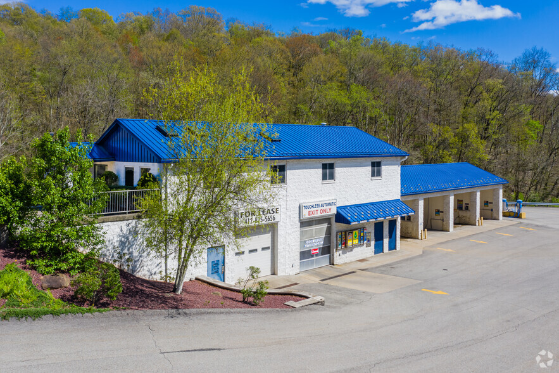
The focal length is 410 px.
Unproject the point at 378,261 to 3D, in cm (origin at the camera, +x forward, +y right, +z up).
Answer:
(2541, 611, -458)

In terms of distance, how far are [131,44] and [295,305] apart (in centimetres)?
5155

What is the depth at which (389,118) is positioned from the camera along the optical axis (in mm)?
58312

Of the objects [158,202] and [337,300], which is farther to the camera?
[337,300]

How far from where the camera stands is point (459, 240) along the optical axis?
102ft

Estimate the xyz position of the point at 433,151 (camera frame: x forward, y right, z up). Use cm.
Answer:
(5647, 2112, 472)

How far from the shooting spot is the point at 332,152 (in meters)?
23.6

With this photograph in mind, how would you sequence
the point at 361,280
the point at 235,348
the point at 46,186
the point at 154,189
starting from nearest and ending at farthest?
1. the point at 235,348
2. the point at 46,186
3. the point at 154,189
4. the point at 361,280

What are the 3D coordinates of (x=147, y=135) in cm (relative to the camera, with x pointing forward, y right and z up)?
(1848, -589, 228)

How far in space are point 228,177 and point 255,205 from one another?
8.01ft

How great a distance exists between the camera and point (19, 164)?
44.7 feet

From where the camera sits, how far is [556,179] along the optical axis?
55750 millimetres

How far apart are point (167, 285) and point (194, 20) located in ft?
205

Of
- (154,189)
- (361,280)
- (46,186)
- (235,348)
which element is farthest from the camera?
(361,280)

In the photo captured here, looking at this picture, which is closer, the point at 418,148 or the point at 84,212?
the point at 84,212

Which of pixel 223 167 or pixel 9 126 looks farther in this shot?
pixel 9 126

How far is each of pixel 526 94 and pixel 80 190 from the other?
70.4 metres

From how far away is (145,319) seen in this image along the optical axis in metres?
11.8

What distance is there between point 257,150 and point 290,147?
7.11m

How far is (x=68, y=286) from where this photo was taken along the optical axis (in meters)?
12.8

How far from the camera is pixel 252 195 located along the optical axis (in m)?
16.2

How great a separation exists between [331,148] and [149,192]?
11.6 meters

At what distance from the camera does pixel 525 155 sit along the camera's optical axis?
5609cm
